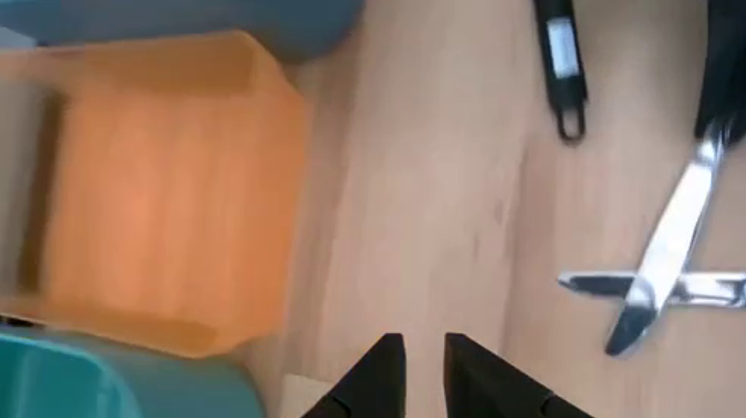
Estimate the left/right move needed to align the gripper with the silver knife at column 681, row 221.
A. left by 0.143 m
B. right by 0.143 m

B.

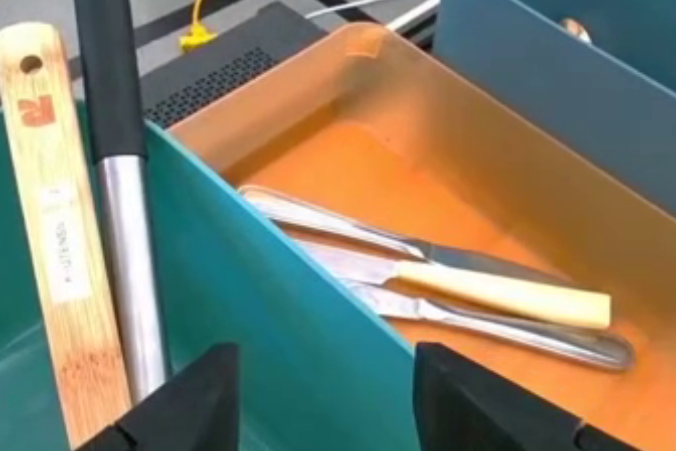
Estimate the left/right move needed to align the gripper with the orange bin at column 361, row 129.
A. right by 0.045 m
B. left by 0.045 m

A.

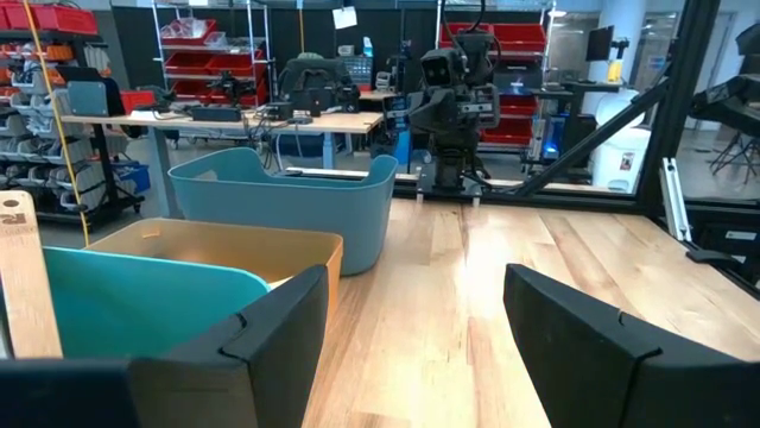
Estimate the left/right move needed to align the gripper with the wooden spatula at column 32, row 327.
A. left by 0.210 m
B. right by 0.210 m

A.

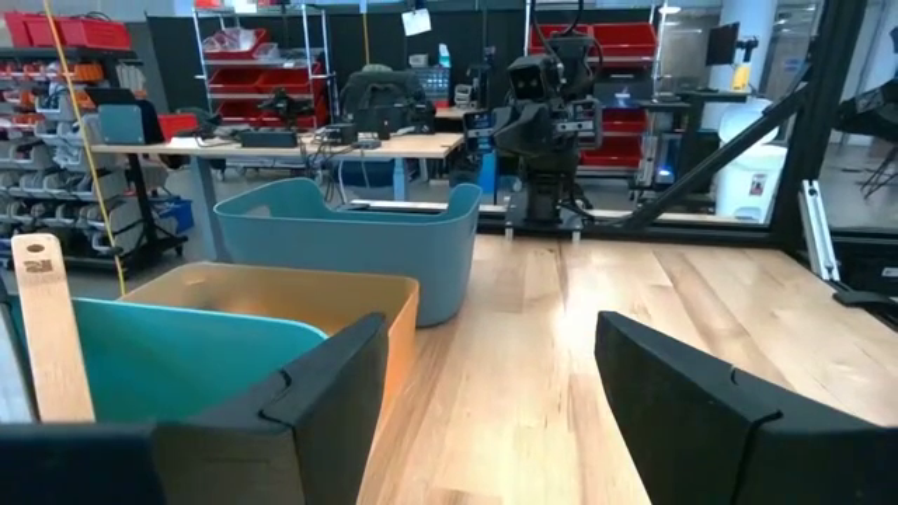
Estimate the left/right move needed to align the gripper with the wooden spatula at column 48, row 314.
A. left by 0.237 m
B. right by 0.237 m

A.

